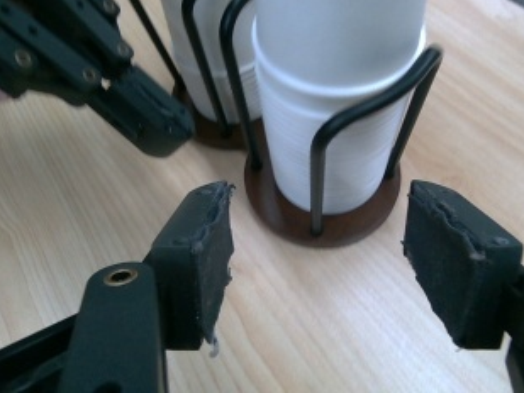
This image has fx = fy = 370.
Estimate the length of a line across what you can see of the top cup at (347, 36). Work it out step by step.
True span ≈ 6.3 cm
Endpoints: (258, 36), (419, 36)
Apparent span = 419 - 258 = 161 px
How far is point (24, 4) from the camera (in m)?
0.158
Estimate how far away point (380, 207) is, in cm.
23.8
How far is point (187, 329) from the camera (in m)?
0.074
